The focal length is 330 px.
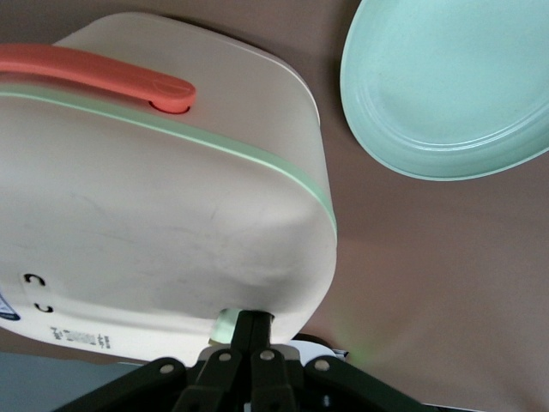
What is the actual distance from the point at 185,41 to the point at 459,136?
0.753 feet

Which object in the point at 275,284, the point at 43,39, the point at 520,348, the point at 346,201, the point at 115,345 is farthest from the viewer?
the point at 520,348

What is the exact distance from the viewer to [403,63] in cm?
24.4

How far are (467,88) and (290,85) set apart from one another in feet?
0.48

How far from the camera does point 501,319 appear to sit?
48.7 cm

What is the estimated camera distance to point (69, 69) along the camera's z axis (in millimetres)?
122

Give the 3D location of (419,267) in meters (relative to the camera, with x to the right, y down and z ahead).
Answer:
(0.177, 0.076, 0.412)

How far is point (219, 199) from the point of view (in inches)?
4.84

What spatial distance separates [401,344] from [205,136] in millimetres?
552

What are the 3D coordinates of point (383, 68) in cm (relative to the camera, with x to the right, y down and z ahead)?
(7.9, -10.4, 24.7)

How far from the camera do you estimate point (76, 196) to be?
115 millimetres

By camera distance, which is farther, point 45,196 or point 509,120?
point 509,120

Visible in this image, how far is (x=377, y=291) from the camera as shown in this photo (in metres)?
0.45

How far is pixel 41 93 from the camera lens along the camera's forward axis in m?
0.12

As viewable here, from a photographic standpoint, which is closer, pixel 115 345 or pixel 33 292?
pixel 33 292

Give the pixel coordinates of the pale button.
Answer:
(226, 326)

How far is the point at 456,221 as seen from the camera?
0.36m

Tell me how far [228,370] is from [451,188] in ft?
0.99
